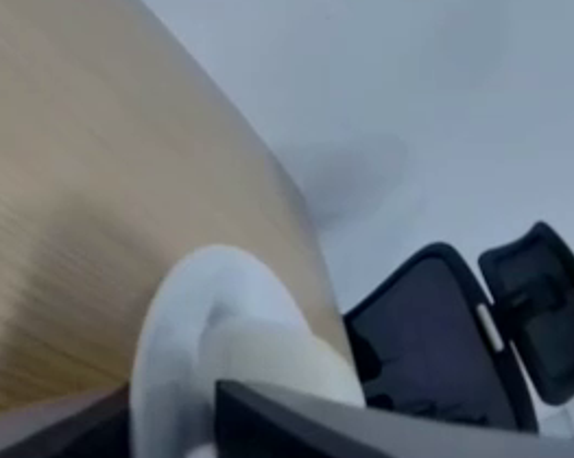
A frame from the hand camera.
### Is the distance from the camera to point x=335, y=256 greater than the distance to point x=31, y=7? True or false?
true

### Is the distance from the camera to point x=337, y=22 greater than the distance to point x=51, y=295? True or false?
true

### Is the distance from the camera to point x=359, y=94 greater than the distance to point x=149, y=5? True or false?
true

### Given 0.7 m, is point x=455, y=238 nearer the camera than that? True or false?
false

